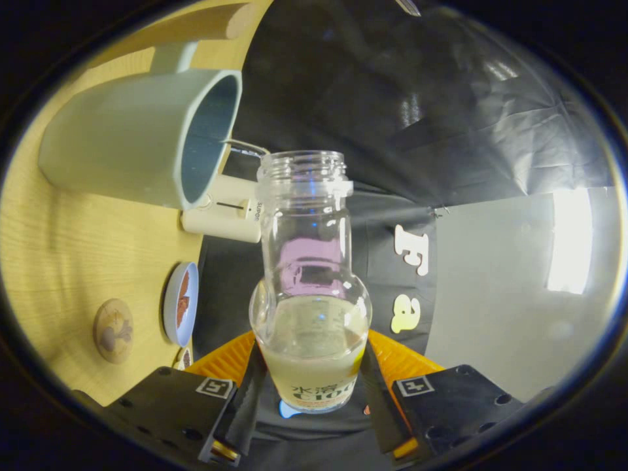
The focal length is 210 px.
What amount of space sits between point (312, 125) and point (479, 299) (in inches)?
69.10

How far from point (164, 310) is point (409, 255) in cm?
139.9

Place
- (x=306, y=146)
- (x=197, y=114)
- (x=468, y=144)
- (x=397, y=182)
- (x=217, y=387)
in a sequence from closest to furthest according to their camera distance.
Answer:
(x=217, y=387), (x=197, y=114), (x=468, y=144), (x=306, y=146), (x=397, y=182)

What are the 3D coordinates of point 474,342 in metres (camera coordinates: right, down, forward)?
(1.289, 0.965, 1.137)

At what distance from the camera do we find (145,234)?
0.245 metres

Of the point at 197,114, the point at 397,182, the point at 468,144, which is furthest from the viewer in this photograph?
the point at 397,182

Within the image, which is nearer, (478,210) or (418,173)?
(418,173)

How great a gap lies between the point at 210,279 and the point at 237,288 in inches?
4.48

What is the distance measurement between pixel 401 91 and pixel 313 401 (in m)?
0.923

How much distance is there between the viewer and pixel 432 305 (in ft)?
4.271

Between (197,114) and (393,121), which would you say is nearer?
(197,114)

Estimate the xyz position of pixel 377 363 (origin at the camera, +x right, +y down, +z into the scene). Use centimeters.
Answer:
(3.2, 7.4, 8.7)

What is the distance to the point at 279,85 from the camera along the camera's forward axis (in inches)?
23.94

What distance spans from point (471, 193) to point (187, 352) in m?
1.821

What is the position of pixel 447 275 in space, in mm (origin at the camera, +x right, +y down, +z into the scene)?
(1123, 376, 1524)

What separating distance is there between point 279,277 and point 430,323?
1.566 m

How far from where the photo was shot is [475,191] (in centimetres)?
115.3

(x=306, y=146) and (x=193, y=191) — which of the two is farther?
(x=306, y=146)

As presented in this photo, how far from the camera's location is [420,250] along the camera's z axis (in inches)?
56.58

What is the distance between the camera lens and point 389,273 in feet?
3.949

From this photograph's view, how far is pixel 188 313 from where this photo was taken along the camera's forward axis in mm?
435

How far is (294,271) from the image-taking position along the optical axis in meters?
0.092

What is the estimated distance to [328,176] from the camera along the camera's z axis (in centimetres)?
8.5
